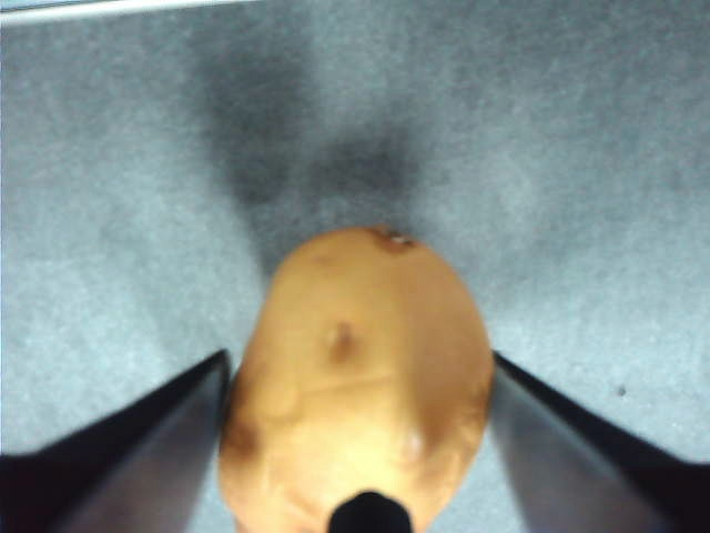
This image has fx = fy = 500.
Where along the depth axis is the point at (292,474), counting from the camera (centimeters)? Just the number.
9.5

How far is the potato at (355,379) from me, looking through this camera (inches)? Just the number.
3.7

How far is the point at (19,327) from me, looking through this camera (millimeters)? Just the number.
160

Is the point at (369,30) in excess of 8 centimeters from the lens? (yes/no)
yes

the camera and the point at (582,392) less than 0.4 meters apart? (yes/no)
yes

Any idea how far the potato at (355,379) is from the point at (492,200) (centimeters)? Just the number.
6.7

